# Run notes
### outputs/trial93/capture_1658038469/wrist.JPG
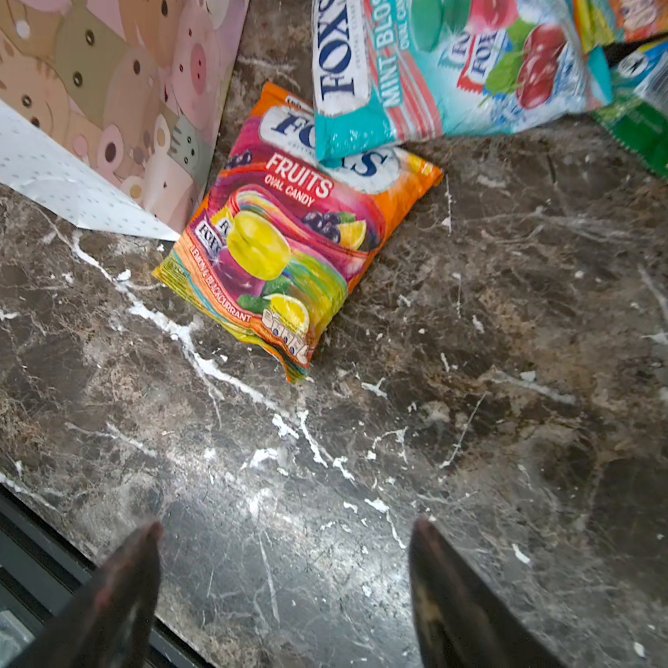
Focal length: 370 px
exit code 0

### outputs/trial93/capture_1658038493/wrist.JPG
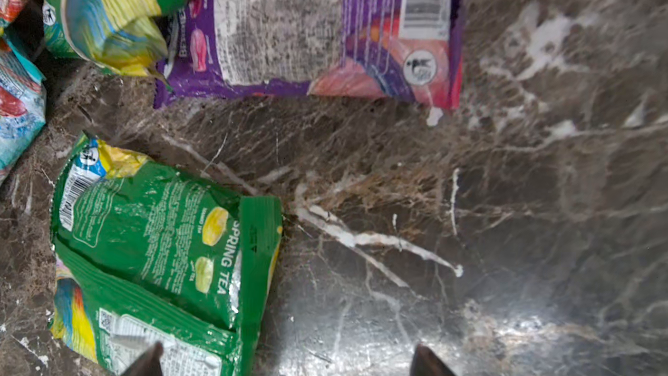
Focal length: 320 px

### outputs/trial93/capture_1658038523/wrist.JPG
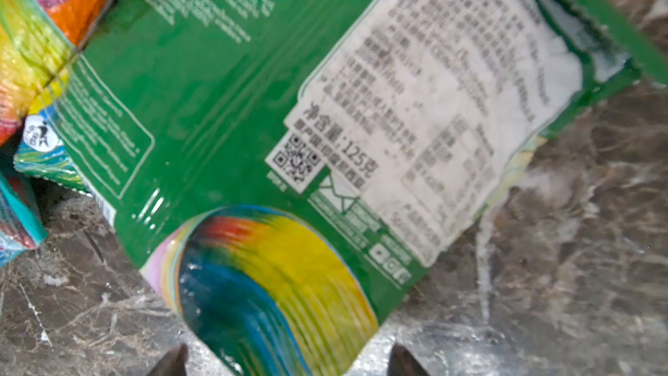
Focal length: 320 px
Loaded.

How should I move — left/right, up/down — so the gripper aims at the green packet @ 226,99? 1.4 cm to the left, 6.9 cm up
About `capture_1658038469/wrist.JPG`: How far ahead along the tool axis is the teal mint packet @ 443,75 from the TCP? approximately 17.0 cm
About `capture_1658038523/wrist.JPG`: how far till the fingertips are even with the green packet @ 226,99 approximately 2.0 cm
